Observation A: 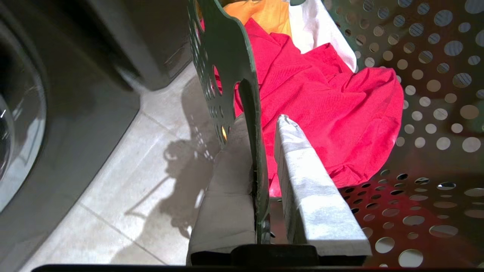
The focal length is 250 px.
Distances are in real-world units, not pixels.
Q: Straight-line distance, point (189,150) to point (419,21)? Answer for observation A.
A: 49.3 centimetres
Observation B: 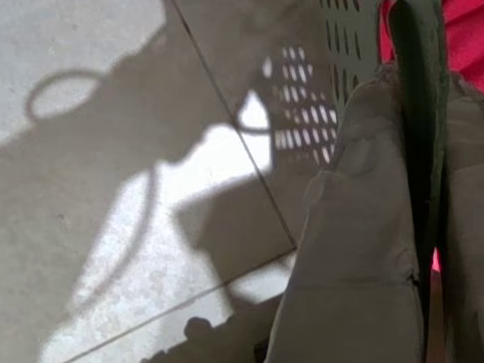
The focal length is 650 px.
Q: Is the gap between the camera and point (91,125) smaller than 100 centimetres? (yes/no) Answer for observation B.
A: Yes
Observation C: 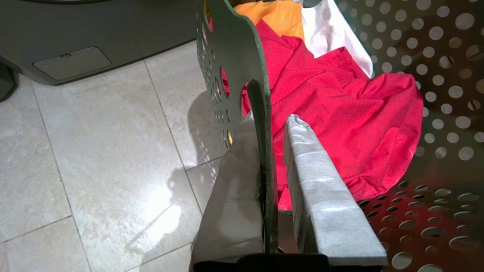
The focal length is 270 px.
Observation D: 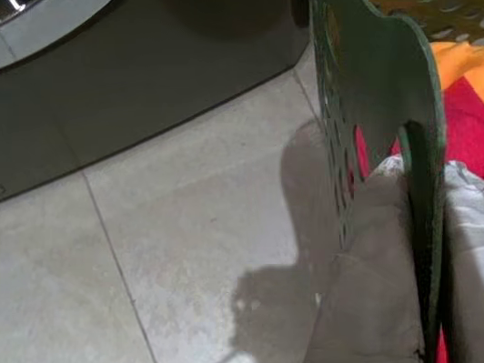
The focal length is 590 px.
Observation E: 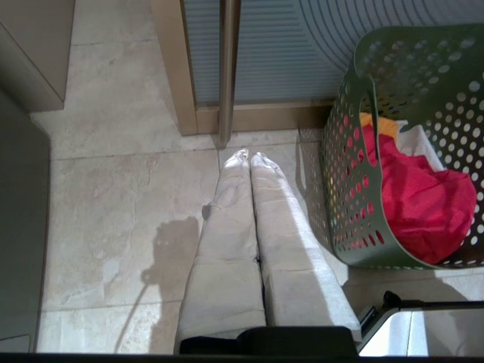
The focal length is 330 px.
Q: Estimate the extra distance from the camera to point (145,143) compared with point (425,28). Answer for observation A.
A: 33.2 centimetres
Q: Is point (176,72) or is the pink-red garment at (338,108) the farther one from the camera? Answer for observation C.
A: Point (176,72)
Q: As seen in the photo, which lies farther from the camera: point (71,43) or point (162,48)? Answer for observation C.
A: Point (162,48)
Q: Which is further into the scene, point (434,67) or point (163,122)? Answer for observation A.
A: Point (163,122)
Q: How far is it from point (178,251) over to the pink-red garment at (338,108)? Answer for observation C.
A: 67.2 centimetres
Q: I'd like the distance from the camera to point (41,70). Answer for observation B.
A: 66.3 centimetres
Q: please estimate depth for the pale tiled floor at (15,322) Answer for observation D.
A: 91.7 centimetres
